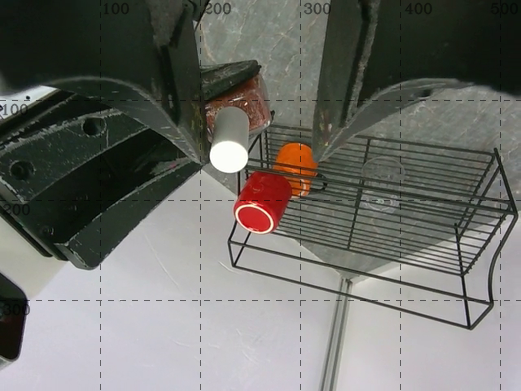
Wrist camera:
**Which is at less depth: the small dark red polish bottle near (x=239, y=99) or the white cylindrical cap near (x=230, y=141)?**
The white cylindrical cap

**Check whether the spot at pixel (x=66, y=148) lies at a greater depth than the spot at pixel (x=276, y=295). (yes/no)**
No

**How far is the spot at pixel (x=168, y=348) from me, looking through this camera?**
25.4 inches

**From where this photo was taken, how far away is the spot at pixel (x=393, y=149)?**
24.4 inches

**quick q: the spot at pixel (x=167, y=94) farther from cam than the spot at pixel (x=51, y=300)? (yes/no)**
No

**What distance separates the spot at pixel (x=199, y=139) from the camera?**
4.8 inches

